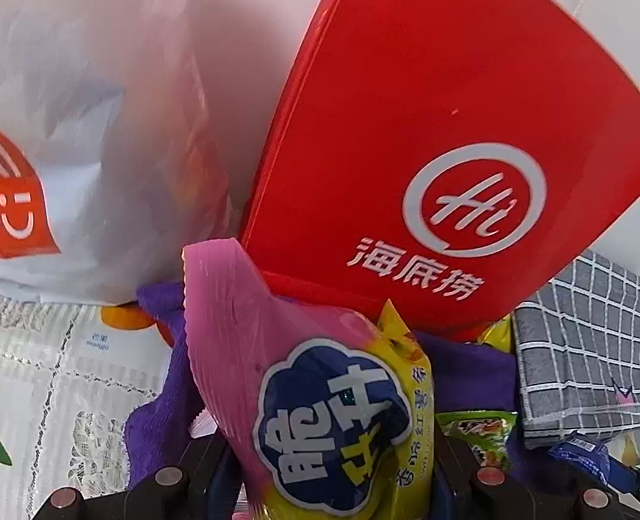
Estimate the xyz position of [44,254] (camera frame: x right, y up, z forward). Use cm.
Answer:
(-14.9, 0.9, 16.0)

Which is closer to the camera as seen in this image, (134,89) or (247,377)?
(247,377)

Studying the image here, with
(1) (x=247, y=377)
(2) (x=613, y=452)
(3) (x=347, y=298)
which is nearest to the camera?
(1) (x=247, y=377)

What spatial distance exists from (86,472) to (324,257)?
7.90 inches

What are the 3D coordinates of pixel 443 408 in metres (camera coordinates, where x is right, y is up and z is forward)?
(0.102, -0.120, 0.274)

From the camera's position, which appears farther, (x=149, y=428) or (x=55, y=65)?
(x=149, y=428)

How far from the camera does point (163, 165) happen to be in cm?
17.0

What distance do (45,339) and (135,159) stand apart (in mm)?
152

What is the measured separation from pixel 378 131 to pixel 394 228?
6.5 cm

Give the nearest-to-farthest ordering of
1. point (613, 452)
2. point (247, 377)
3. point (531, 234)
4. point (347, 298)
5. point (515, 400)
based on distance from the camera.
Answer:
1. point (247, 377)
2. point (531, 234)
3. point (347, 298)
4. point (515, 400)
5. point (613, 452)

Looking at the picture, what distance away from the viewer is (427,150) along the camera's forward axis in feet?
0.555

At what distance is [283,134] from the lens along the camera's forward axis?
16.6 centimetres

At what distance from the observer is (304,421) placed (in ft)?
0.237

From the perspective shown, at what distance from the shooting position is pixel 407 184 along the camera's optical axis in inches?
7.33

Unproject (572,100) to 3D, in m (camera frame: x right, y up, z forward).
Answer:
(0.121, 0.083, 0.138)

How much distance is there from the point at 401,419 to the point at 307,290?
18.4cm

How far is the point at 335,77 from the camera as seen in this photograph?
0.143 metres

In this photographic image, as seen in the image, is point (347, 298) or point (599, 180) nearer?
point (599, 180)

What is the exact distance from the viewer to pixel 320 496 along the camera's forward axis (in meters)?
0.069

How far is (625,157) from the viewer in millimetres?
156

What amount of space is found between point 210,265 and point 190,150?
5.01 inches

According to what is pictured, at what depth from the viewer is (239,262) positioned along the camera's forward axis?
0.296 ft

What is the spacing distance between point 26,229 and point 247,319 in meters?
0.152
